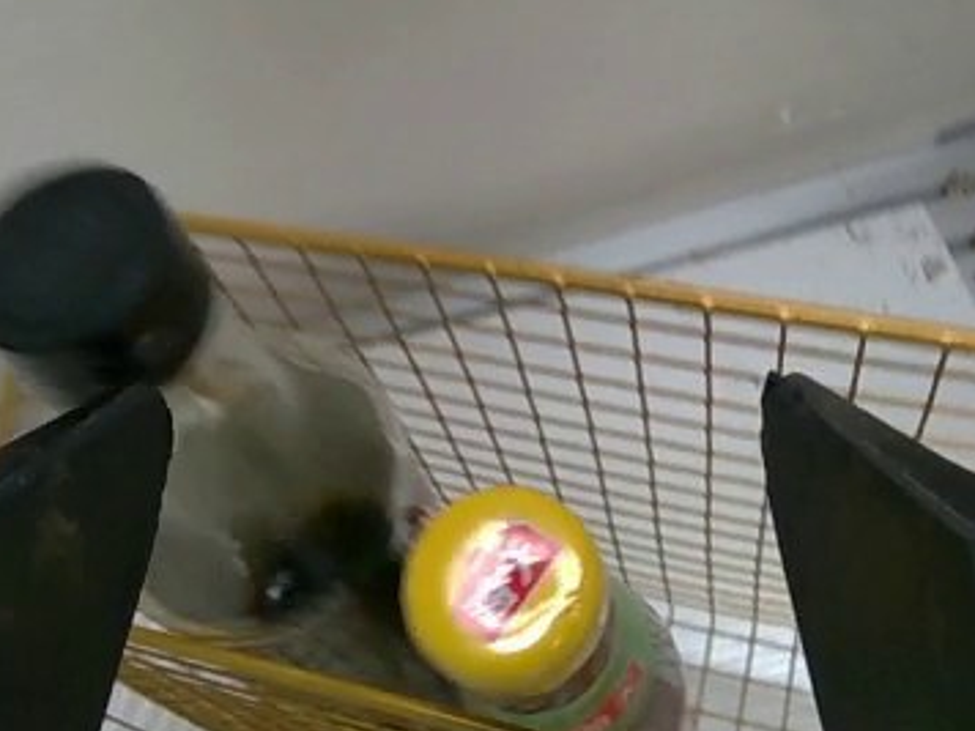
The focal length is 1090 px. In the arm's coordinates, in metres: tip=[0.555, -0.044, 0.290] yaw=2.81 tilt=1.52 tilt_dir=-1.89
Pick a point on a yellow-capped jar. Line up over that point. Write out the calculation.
Yellow-capped jar: at (516, 611)
Spot straight below the gripper: (509, 510)
Gap right in the image ≈ 0.000 m
Gap up in the image ≈ -0.017 m
Image right, in the arm's axes = (cos(yaw), sin(yaw)) = (cos(2.81), sin(2.81)) = (-0.946, 0.326)
Image up, in the arm's axes = (-sin(yaw), cos(yaw)) = (-0.326, -0.946)
Move = gap right · image right + gap up · image up = 0.000 · (-0.946, 0.326) + (-0.017) · (-0.326, -0.946) = (0.006, 0.016) m
New position = tip + move = (0.555, -0.044) + (0.006, 0.016) = (0.561, -0.028) m
Distance to move = √(0.006² + 0.016²) = 0.017 m
Lined up already (within 0.02 m)? 0.017 < 0.02, so yes
